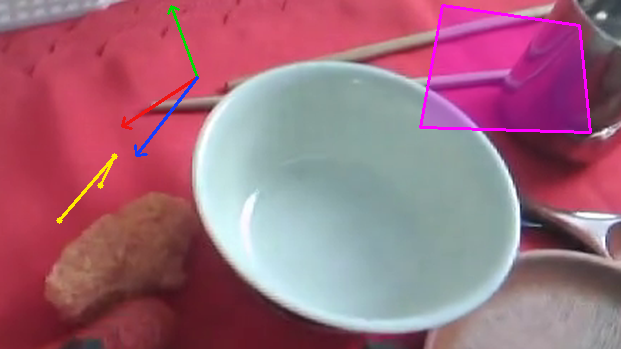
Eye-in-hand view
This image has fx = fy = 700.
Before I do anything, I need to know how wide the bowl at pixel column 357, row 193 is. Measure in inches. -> 5.0 inches
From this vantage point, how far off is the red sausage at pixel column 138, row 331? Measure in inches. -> 10.0 inches
